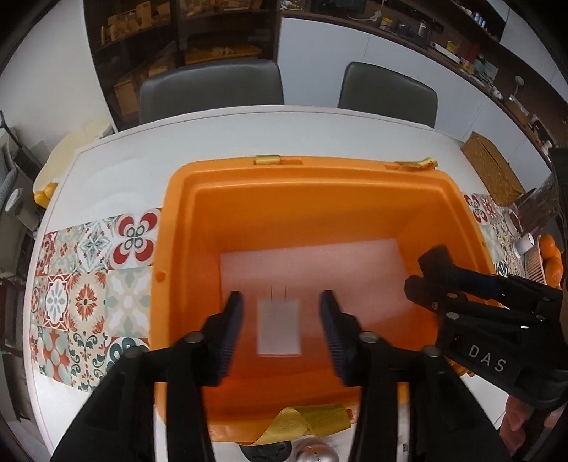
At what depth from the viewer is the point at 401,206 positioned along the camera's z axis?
22.1cm

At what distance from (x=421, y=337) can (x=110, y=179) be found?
0.61 metres

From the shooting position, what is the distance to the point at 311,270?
0.27 meters

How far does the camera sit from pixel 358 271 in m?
0.28

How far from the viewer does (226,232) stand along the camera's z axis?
0.23 m

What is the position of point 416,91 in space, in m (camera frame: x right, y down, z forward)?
(0.437, -0.484, 0.477)

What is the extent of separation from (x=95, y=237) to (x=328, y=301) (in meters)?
0.38

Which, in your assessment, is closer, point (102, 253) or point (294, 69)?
point (102, 253)

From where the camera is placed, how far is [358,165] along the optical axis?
177mm

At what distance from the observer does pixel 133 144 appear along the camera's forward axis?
38.7 cm

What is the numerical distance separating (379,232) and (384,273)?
0.06 meters

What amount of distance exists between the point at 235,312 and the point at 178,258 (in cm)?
6.2

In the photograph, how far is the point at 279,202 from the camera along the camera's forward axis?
0.20 m

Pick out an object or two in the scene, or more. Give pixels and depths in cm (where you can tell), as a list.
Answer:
- table (212, 135): 40.4 cm
- orange bin (185, 220): 14.9 cm
- white charger (279, 328)

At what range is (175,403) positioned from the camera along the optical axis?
0.136ft

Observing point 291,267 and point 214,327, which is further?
point 291,267

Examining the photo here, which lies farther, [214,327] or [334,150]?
[334,150]

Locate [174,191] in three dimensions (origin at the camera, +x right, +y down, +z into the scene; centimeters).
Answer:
(-8.1, -3.8, 14.7)
